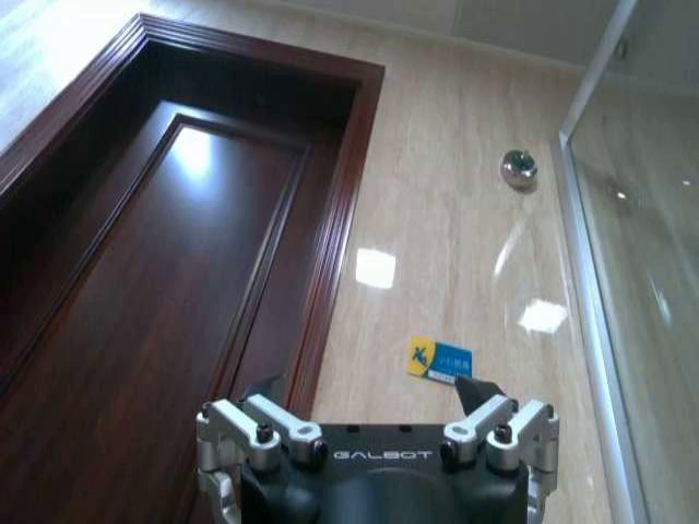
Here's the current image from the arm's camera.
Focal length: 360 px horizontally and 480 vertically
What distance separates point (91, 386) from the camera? Approx. 0.654 m.
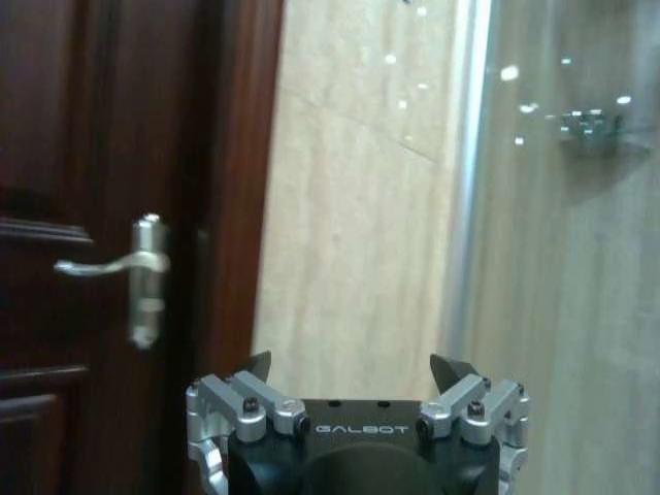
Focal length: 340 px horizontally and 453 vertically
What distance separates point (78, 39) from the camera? Approx. 0.429 m.
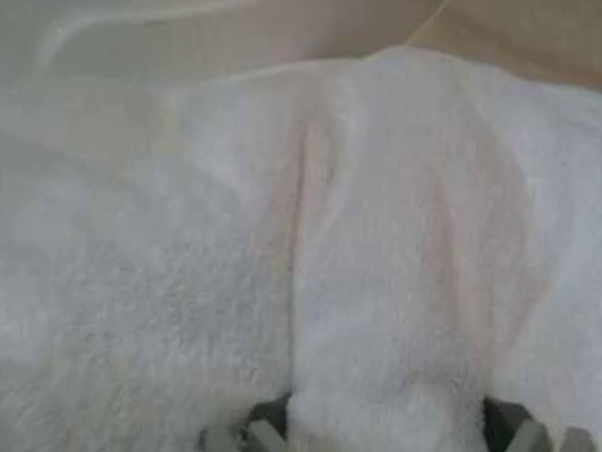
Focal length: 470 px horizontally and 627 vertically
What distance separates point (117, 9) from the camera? Approx. 0.278 m.
